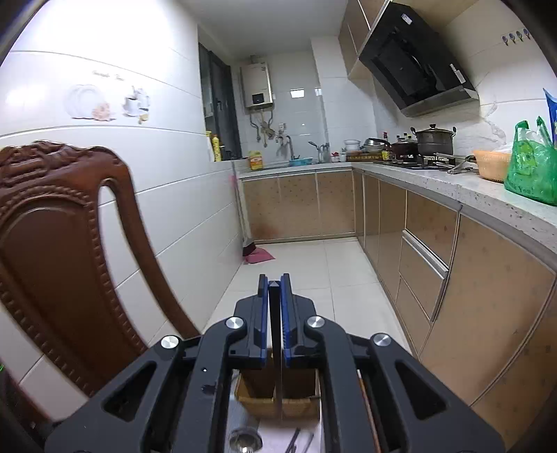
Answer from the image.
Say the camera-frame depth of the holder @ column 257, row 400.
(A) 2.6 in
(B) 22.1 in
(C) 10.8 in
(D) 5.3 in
C
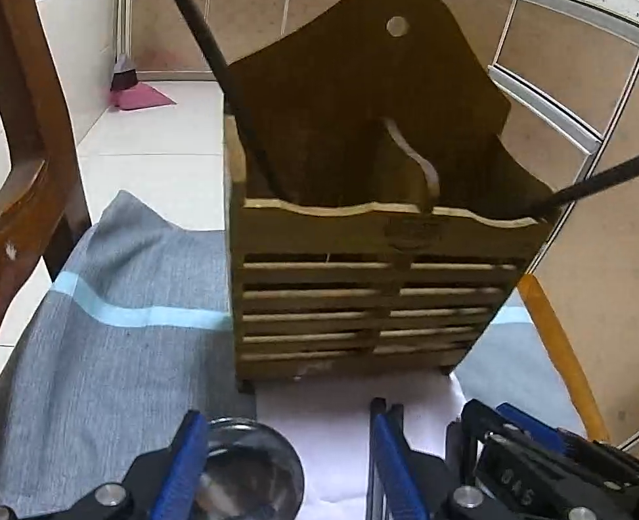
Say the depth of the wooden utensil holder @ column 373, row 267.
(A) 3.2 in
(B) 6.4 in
B
